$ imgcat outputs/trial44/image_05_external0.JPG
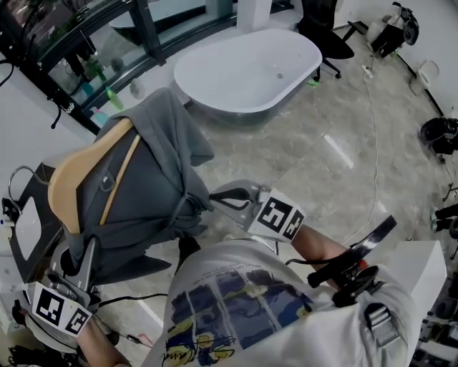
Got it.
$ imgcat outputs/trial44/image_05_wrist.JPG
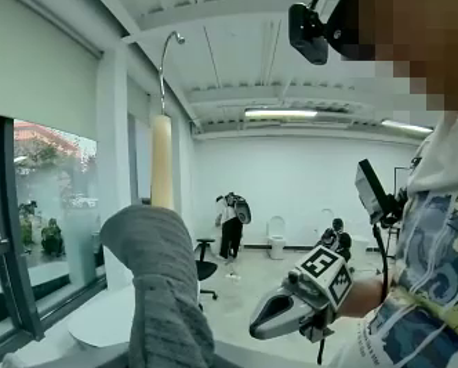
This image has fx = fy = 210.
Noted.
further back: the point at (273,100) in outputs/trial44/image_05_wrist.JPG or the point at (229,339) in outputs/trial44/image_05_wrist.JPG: The point at (273,100) in outputs/trial44/image_05_wrist.JPG.
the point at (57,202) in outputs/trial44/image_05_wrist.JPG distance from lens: 1.14 m.
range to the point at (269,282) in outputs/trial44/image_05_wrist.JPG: 2.69 m.
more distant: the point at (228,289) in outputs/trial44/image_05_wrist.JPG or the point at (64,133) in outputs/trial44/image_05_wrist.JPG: The point at (228,289) in outputs/trial44/image_05_wrist.JPG.
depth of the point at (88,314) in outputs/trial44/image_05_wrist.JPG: 0.82 m.
